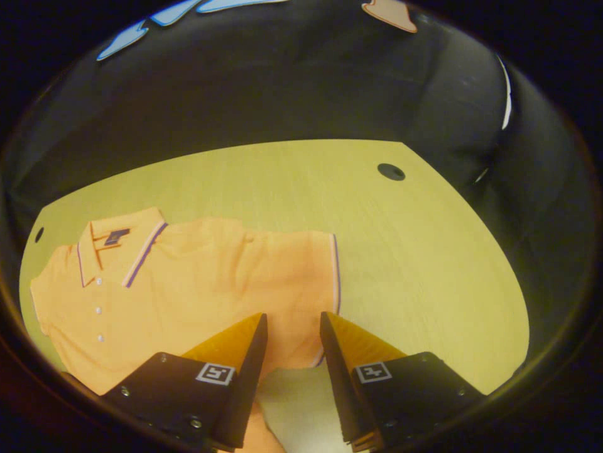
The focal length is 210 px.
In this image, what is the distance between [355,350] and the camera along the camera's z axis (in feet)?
0.289

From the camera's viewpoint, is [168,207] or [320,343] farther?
[168,207]

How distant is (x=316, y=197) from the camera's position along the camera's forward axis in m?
0.276

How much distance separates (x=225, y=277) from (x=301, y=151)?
29.4 cm

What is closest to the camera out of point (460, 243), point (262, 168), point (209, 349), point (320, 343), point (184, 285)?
point (209, 349)

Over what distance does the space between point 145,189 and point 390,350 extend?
0.415 meters

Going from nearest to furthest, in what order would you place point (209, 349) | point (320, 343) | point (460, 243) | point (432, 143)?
point (209, 349) → point (320, 343) → point (460, 243) → point (432, 143)

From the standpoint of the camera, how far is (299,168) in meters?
0.324

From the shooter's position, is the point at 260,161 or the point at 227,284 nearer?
the point at 227,284

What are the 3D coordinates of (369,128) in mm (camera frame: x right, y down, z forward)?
(163, -265, 411)

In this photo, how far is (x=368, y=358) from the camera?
0.078 meters

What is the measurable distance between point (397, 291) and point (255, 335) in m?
0.150

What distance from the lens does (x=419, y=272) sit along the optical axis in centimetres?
19.9

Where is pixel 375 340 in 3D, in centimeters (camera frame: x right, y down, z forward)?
(4.6, 7.7, 9.8)

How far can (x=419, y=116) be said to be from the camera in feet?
1.238

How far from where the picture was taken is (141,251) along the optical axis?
0.189 m

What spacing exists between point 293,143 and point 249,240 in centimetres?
27.7

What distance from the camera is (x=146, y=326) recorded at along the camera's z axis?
0.130m

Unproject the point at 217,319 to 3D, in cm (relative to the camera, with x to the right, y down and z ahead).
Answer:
(-7.6, 9.6, 15.4)

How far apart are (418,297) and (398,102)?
468mm

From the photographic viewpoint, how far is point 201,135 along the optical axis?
0.336 metres

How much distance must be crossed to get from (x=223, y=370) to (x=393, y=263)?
0.661 feet
